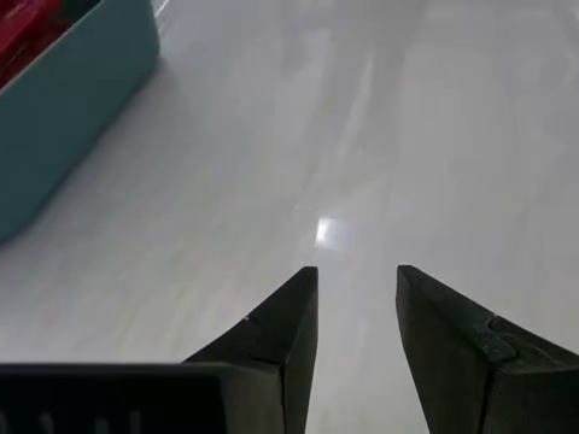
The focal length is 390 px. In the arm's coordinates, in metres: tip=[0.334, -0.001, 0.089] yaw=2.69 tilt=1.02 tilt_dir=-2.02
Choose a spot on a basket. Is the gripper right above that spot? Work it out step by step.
Basket: pixel (30, 134)
Going straight down, the gripper lands at: (343, 389)
Gap right in the image ≈ -0.173 m
Gap up in the image ≈ 0.119 m
Image right, in the arm's axes = (cos(yaw), sin(yaw)) = (cos(2.69), sin(2.69)) = (-0.900, 0.436)
Image up, in the arm's axes = (-sin(yaw), cos(yaw)) = (-0.436, -0.900)
Move = gap right × image right + gap up × image up = -0.173 × (-0.900, 0.436) + 0.119 × (-0.436, -0.900) = (0.104, -0.183) m
Target = tip + move = (0.334, -0.001) + (0.104, -0.183) = (0.438, -0.184) m
Length of the move = √(0.104² + (-0.183)²) = 0.210 m
Lined up (within 0.02 m)? 0.210 ≥ 0.02, so no
